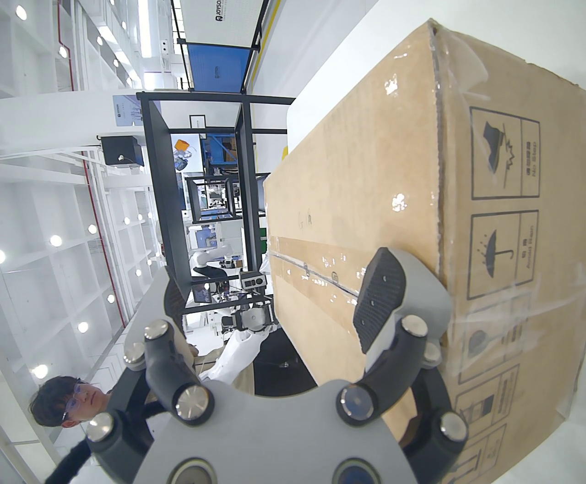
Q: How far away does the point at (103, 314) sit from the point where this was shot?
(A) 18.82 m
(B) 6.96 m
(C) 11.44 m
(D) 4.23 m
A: (D)
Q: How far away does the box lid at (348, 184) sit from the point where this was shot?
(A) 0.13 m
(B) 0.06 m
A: (A)
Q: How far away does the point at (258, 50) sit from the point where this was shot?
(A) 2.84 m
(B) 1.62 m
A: (A)
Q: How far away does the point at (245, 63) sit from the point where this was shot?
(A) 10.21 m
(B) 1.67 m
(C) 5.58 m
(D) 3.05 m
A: (D)
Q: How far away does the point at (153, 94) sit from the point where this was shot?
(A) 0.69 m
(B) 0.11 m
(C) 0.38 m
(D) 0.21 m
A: (A)
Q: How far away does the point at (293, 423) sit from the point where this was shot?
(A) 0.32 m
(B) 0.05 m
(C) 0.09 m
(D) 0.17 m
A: (B)
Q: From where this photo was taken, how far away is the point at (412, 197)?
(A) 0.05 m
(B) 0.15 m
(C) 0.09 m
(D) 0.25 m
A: (C)
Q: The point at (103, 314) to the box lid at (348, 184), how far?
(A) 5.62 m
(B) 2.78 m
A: (A)
